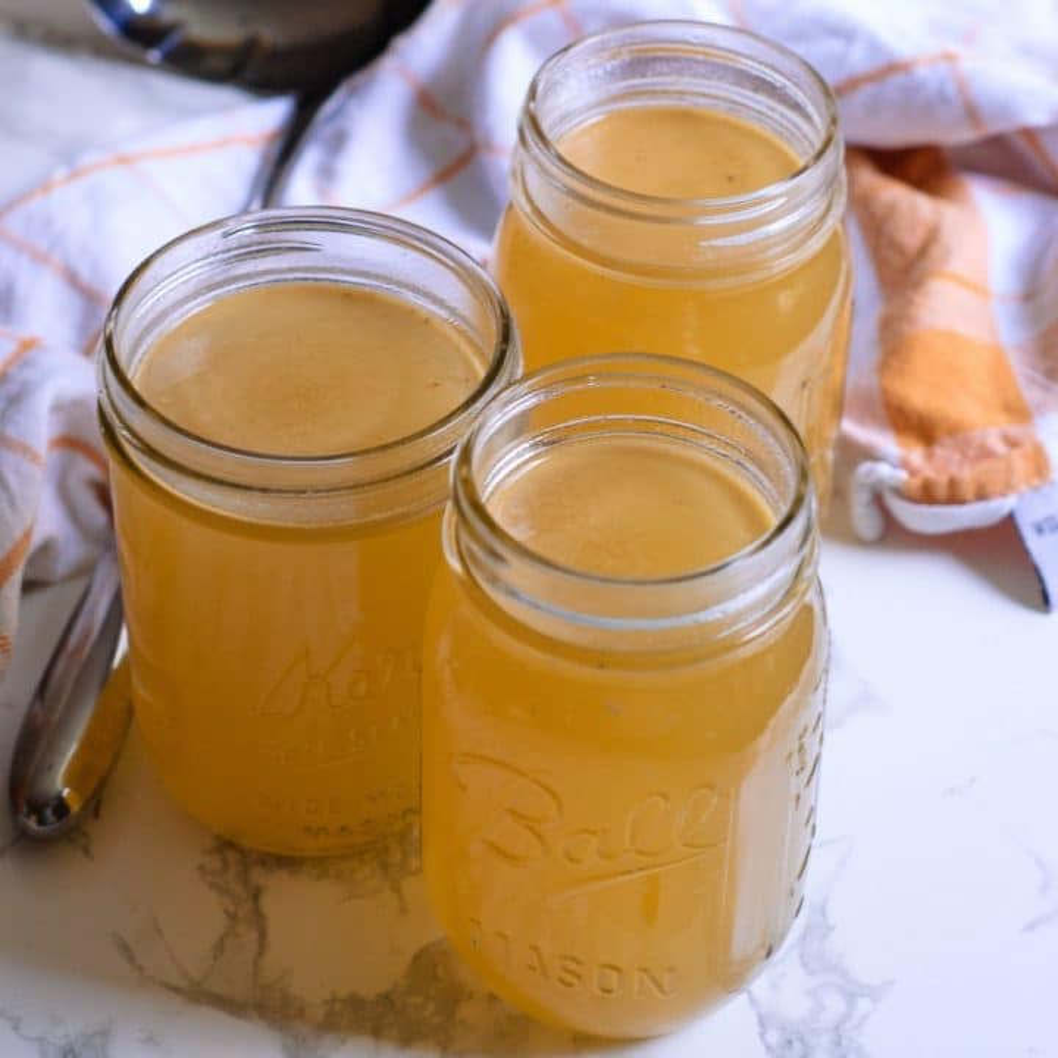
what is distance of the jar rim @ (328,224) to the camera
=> 61.0 cm
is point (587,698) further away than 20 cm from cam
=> yes
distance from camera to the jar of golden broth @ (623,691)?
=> 53.1 cm
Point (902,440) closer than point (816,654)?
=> no
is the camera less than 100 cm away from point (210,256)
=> yes
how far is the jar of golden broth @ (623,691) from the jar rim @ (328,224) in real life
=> 13.6 cm
